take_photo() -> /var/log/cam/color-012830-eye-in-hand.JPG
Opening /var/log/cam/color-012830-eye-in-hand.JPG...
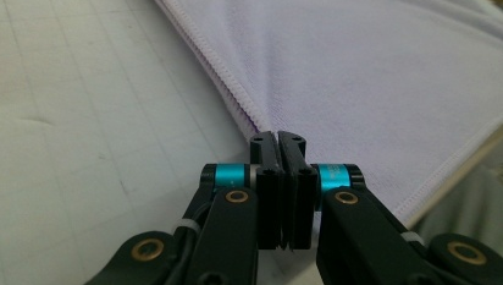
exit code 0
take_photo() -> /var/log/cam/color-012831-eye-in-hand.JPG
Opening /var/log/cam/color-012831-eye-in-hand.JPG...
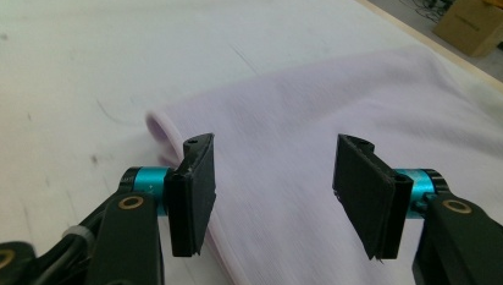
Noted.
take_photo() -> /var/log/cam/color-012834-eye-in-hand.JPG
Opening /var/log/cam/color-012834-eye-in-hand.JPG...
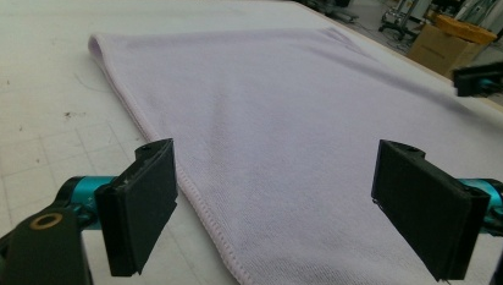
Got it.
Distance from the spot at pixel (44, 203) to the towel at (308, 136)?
7.2 inches.
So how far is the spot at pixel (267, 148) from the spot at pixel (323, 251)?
3.3 inches.
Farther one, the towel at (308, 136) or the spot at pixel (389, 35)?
The spot at pixel (389, 35).
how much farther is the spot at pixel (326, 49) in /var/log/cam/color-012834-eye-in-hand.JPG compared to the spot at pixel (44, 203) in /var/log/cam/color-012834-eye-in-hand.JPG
10.6 inches.
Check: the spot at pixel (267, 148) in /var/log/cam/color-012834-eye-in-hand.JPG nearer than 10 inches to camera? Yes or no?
Yes.
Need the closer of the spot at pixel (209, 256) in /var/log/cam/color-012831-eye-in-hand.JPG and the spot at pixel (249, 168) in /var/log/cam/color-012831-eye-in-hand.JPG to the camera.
The spot at pixel (209, 256) in /var/log/cam/color-012831-eye-in-hand.JPG.
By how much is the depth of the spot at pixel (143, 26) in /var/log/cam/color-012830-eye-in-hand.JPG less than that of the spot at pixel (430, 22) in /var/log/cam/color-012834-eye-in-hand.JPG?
86.6 inches.
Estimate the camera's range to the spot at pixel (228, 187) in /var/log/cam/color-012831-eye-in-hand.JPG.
6.9 inches.
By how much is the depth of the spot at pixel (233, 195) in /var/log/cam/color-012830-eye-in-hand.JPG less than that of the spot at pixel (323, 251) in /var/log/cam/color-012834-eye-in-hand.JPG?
3.0 inches.
